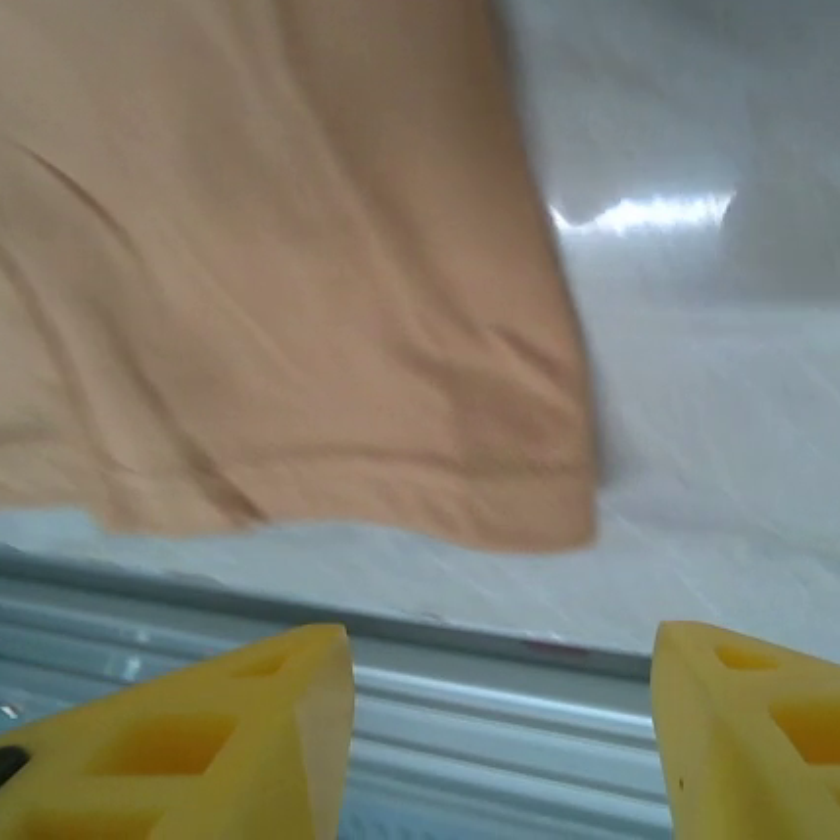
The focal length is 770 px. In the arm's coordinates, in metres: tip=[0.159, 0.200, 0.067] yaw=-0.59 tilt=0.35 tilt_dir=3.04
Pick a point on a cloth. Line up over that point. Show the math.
Cloth: at (214, 271)
Where the gripper would land: (593, 390)
Error right in the picture ~ -0.075 m
Error up in the picture ~ 0.013 m
Picture right, in the arm's axes = (cos(yaw), sin(yaw)) = (cos(-0.59), sin(-0.59)) = (0.831, -0.556)
Picture up, in the arm's axes = (-sin(yaw), cos(yaw)) = (0.556, 0.831)
Move = error right * picture right + error up * picture up = -0.075 * (0.831, -0.556) + 0.013 * (0.556, 0.831) = (-0.055, 0.053) m
Target = tip + move = (0.159, 0.200) + (-0.055, 0.053) = (0.104, 0.253) m
Length of the move = sqrt((-0.055)**2 + 0.053**2) = 0.076 m
Lined up before moving (within 0.02 m)? 0.076 >= 0.02, so no
